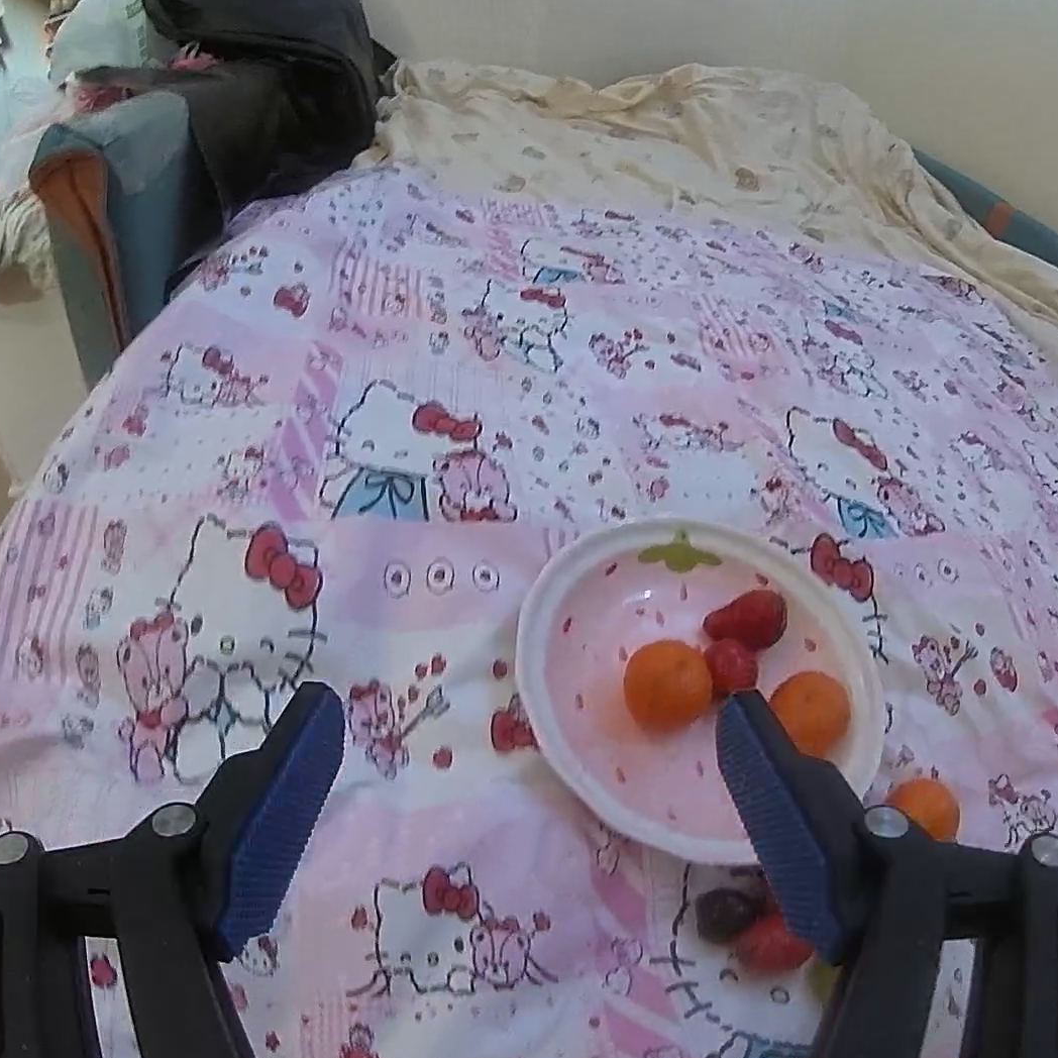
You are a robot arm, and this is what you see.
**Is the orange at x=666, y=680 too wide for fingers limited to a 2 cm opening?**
yes

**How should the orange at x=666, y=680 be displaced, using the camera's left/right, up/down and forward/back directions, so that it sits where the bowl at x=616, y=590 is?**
1.5 cm left / 3.6 cm up / 6.3 cm forward

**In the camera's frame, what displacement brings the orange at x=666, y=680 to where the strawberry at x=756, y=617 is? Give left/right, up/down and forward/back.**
5.9 cm right / 2.2 cm up / 4.2 cm forward

